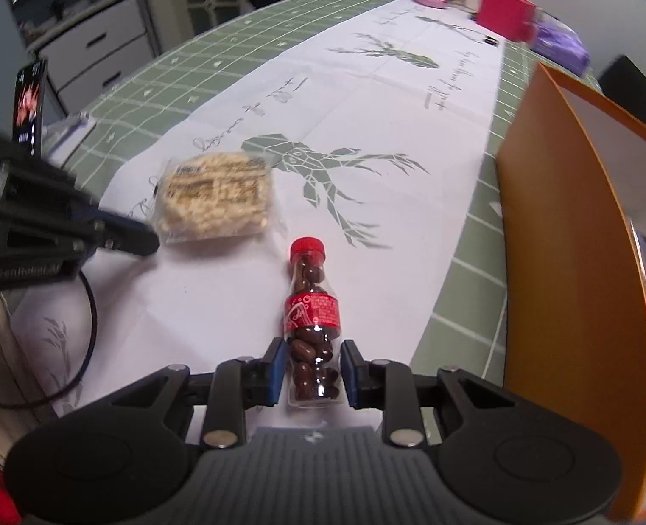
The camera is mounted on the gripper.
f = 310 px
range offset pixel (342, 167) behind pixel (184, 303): 62 mm
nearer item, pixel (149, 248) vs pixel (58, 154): pixel (149, 248)
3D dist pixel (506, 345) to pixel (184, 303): 211 mm
